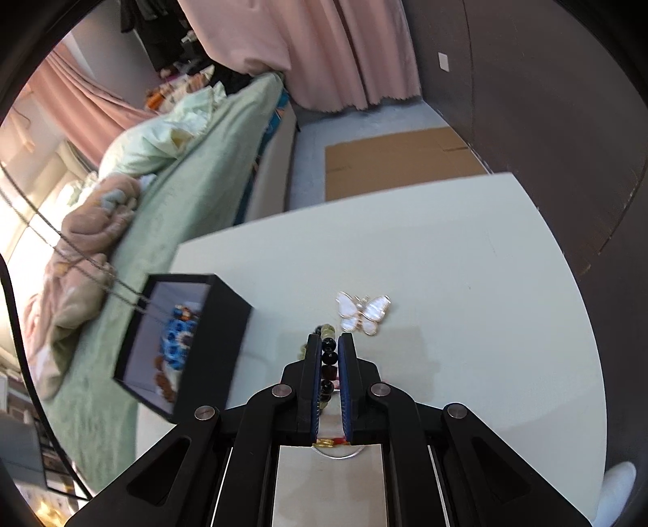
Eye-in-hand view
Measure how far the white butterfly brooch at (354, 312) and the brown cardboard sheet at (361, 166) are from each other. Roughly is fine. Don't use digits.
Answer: Thirty-seven inches
